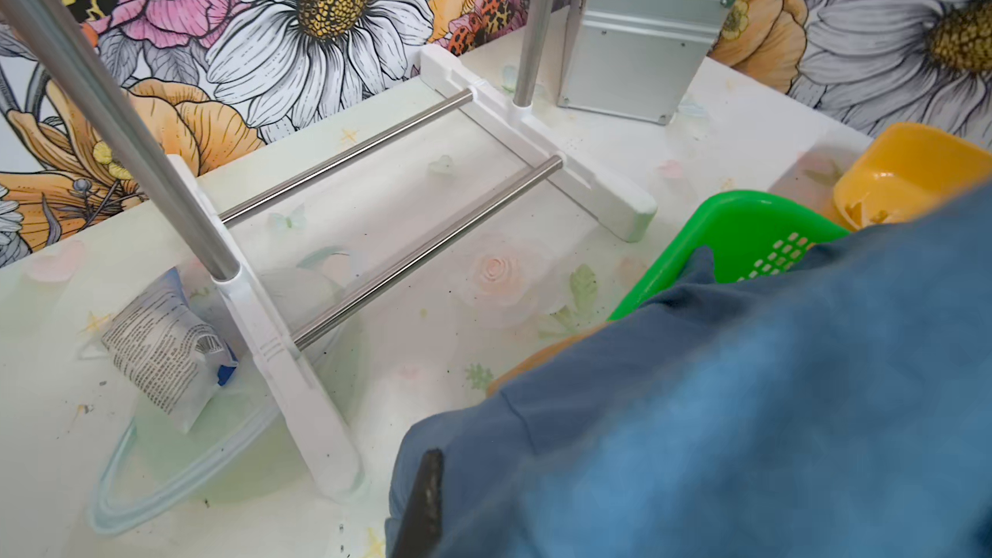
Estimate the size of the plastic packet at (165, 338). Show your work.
Physical size ≈ 11.0 cm
Edge pixels: (131, 302), (215, 391)
Size in pixels = sqrt((215 - 131)^2 + (391 - 302)^2) = 122 px
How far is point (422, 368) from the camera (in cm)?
35.5
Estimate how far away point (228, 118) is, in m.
0.480
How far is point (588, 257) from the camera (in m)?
0.429
